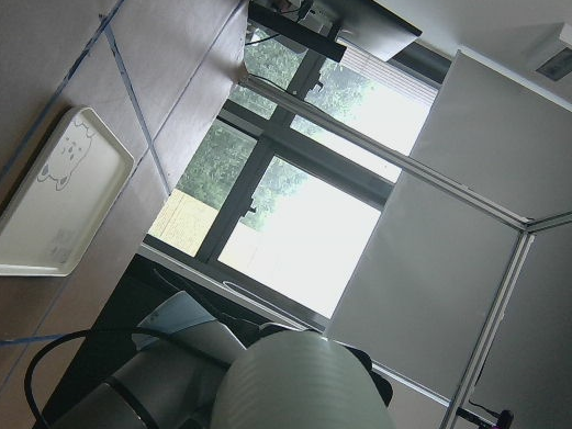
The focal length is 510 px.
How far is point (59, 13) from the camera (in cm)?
46.9
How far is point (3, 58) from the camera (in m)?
0.426
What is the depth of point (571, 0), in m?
2.216
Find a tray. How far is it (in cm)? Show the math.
Position in the image: (45, 229)
Edges: (17, 275), (108, 128)
Apparent span = √((108 - 17)² + (275 - 128)²) = 173 px
Actual span ≈ 22.5 cm
Distance from the camera = focal length · actual span / apparent span = 510 · 22.5 / 173 = 66.3 cm
